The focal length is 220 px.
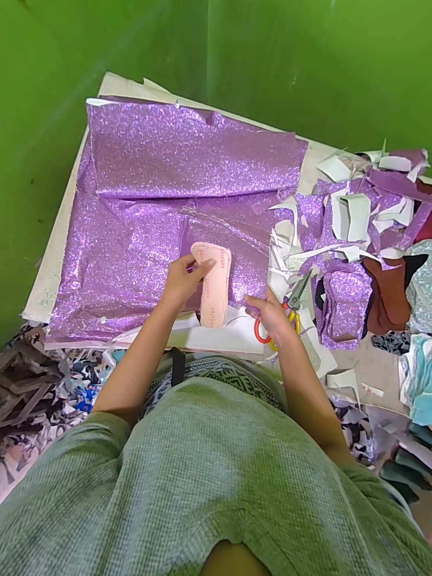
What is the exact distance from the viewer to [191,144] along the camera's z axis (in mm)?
499

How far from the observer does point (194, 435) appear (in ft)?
0.706

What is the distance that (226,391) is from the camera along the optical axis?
0.990 ft

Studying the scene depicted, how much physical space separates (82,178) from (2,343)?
1254 millimetres

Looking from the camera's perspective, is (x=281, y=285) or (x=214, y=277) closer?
(x=214, y=277)

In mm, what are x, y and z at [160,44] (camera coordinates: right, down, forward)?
(-200, -877, 787)

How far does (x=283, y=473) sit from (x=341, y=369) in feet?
1.367

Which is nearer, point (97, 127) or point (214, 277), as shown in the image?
point (214, 277)

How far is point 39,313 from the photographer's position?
49.7 centimetres

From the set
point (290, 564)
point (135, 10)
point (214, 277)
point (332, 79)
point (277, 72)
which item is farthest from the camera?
point (277, 72)

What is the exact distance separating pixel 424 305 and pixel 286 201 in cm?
41.3

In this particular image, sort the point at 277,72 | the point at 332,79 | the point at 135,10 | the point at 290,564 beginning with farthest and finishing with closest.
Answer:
1. the point at 277,72
2. the point at 332,79
3. the point at 135,10
4. the point at 290,564

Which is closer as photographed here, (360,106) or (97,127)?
(97,127)

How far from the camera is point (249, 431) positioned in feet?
0.756

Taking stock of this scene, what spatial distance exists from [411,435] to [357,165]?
4.091 ft

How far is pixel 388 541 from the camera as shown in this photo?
17.5 cm

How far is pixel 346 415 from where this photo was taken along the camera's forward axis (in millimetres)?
1278

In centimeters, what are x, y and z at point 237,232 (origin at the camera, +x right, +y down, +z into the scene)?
(4.7, -12.5, 48.9)

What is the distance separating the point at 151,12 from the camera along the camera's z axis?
68.7cm

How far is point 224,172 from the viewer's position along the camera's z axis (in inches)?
20.23

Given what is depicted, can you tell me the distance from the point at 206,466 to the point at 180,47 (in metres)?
1.305

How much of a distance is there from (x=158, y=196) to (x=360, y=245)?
47.0 centimetres

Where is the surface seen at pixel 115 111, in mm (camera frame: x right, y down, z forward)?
(-218, -384, 475)
